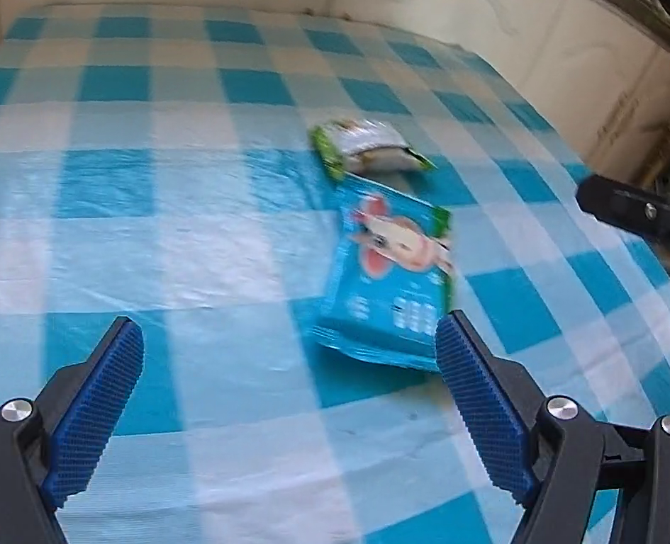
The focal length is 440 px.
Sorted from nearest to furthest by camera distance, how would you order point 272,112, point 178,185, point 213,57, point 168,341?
point 168,341, point 178,185, point 272,112, point 213,57

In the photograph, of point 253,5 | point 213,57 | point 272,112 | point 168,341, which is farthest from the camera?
point 253,5

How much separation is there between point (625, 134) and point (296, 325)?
1.135 meters

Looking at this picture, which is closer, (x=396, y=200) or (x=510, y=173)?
(x=396, y=200)

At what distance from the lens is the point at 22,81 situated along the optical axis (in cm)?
23.9

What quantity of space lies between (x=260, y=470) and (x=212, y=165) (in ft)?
0.574

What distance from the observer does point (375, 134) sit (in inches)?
11.12

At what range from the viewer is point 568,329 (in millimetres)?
254

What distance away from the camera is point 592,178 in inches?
6.71

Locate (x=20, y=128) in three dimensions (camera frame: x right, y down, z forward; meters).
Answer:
(-0.200, -0.085, 0.213)

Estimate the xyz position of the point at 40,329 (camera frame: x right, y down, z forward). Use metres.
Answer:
(-0.122, 0.029, 0.153)

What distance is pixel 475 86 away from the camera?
467 mm

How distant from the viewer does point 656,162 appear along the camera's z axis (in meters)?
1.045

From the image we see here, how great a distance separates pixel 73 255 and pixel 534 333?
0.254m

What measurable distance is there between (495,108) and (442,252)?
0.285 meters

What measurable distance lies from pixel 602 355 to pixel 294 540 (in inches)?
8.75

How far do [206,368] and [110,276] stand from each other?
0.205 feet

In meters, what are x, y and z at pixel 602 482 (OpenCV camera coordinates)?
(0.054, 0.044, 0.068)

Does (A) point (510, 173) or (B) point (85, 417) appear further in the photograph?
(A) point (510, 173)

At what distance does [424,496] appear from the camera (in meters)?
0.164

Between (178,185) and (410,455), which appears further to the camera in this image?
(178,185)

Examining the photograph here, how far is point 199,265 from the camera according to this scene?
20.2 cm

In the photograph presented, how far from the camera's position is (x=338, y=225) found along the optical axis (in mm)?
249
